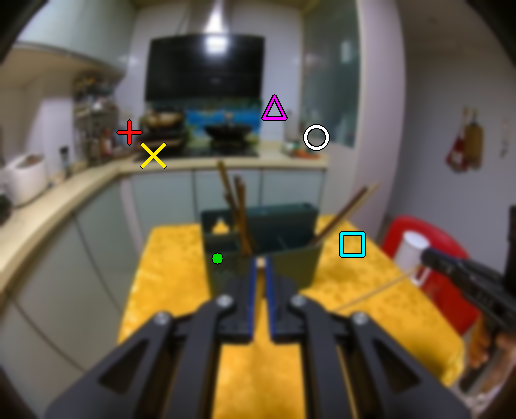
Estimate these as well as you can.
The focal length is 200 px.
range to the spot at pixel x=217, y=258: 288 mm
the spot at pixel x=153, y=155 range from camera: 1061 mm
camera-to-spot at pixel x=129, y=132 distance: 1181 mm
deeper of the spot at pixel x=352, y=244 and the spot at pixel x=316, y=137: the spot at pixel x=316, y=137
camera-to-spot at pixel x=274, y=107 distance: 1413 mm
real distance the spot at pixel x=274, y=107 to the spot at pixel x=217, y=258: 1459 mm
